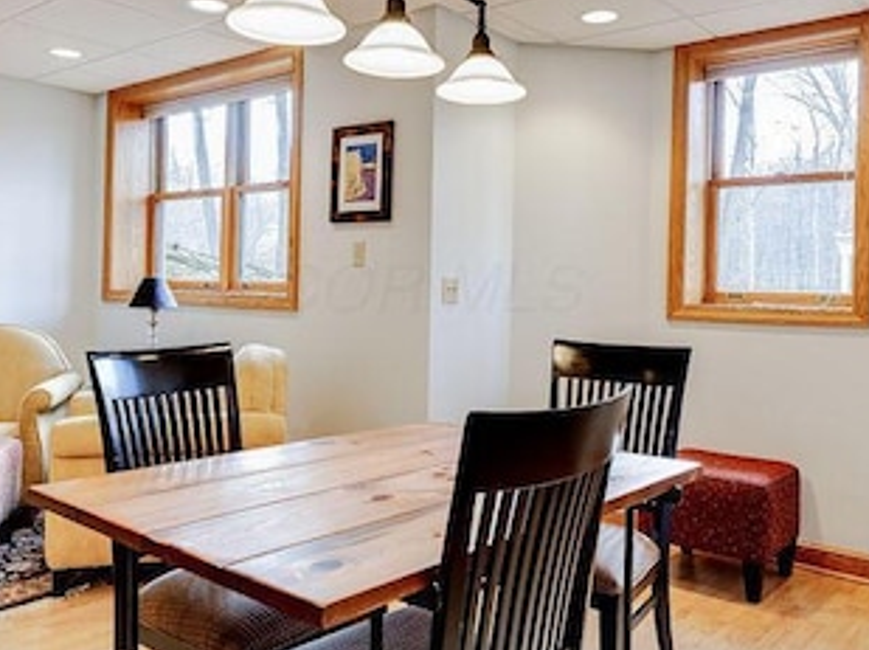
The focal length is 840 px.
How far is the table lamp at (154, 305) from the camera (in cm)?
466.8
